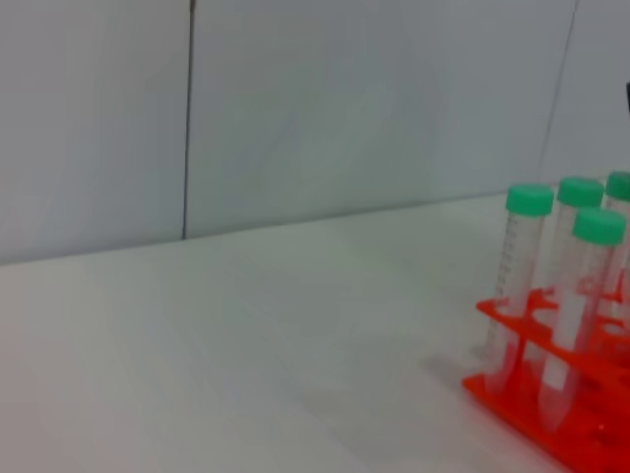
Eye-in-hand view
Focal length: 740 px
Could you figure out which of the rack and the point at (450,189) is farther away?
point at (450,189)
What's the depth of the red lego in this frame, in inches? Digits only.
Not visible
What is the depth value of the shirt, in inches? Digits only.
Can't see any shirt
